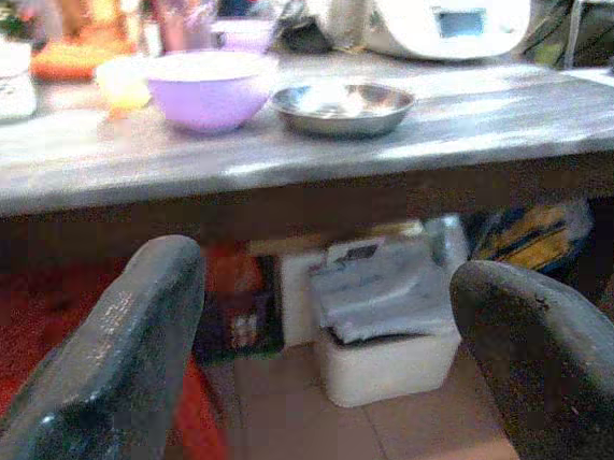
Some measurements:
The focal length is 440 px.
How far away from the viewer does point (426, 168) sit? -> Approx. 0.408 m
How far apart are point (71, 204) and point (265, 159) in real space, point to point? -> Approx. 0.162 m
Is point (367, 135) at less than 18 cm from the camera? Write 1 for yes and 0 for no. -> 0
